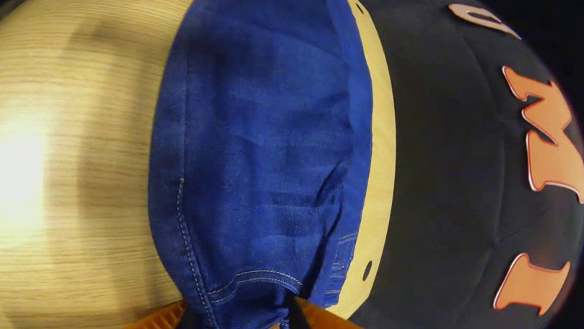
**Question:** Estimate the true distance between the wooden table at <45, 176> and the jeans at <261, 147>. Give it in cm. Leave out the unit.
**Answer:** 12

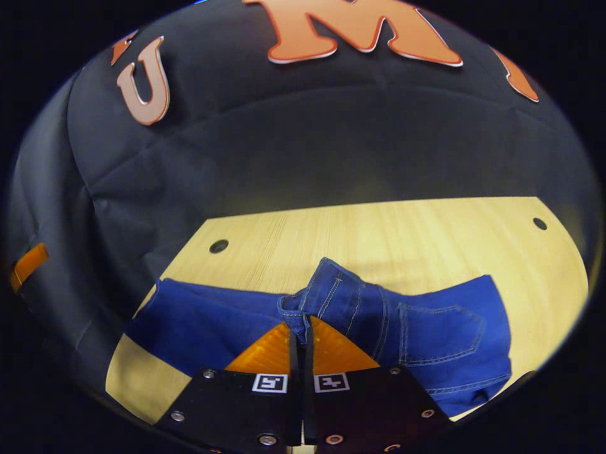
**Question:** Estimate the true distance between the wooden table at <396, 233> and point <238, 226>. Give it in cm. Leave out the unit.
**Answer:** 40

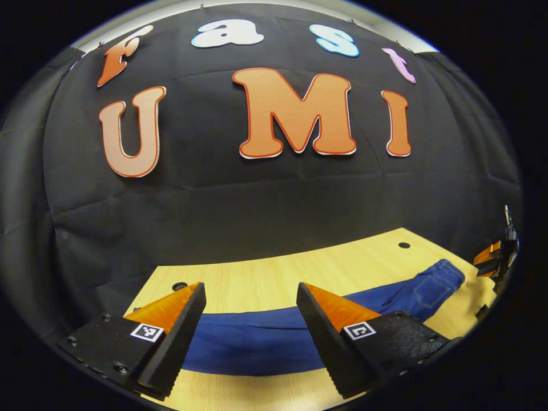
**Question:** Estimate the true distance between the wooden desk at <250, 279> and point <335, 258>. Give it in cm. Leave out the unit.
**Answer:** 28

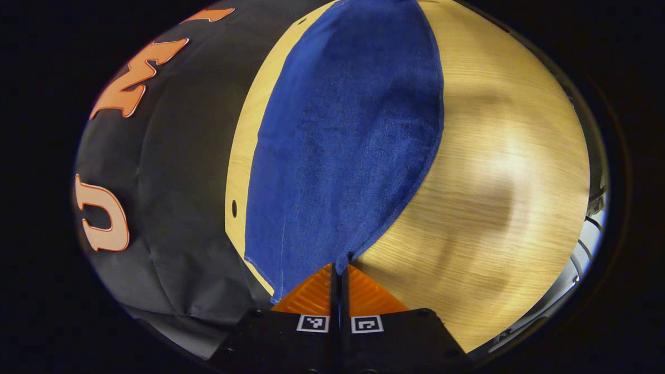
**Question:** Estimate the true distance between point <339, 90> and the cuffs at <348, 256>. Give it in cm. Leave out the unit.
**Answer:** 18

